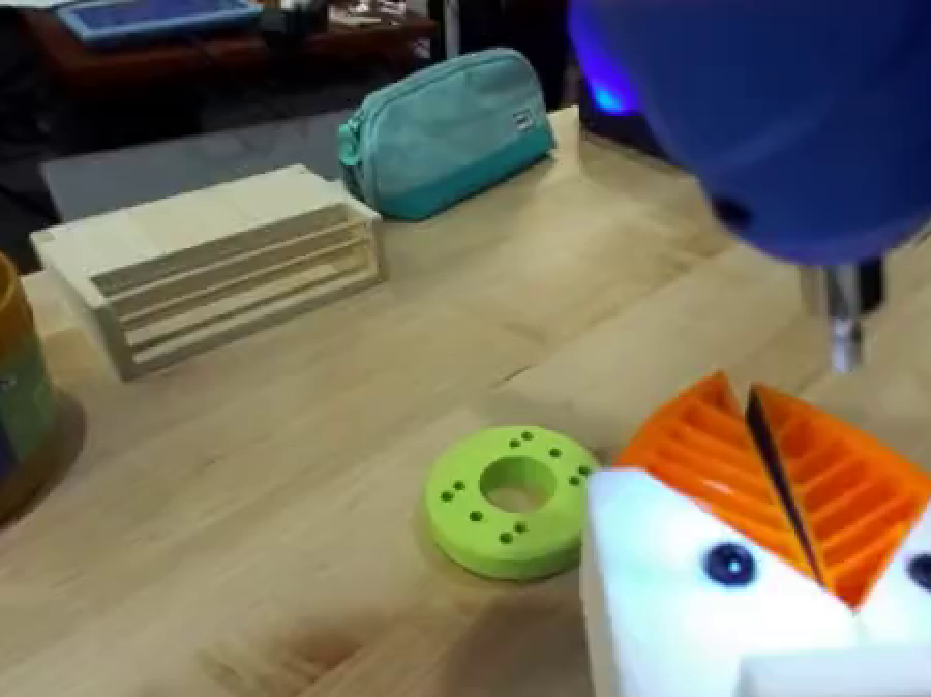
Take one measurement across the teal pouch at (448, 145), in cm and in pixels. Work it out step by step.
Real size ≈ 10.4 cm
Endpoints: (413, 75), (472, 193)
Size in the image = √((472 - 413)² + (193 - 75)²) = 132 px
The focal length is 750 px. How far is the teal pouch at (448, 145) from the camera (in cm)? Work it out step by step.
Depth = focal length × real size / size in the image = 750 × 10.4 / 132 = 59.1 cm
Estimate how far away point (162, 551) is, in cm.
34.9
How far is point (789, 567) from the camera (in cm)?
11.6
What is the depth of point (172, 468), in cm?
38.9
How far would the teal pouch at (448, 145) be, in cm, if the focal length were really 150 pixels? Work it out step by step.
Depth = focal length × real size / size in the image = 150 × 10.4 / 132 = 11.8 cm
